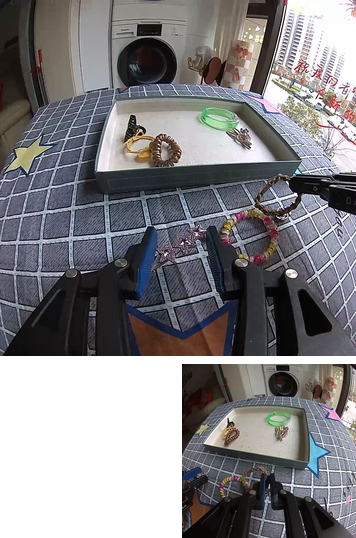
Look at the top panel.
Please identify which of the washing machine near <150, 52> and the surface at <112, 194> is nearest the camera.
surface at <112, 194>
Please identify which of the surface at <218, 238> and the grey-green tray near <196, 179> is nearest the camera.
surface at <218, 238>
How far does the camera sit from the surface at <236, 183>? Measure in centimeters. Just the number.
21.5
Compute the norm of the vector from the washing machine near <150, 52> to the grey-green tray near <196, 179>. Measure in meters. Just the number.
1.267
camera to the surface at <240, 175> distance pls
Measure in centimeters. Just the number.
20.6
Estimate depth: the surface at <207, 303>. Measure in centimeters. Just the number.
11.5
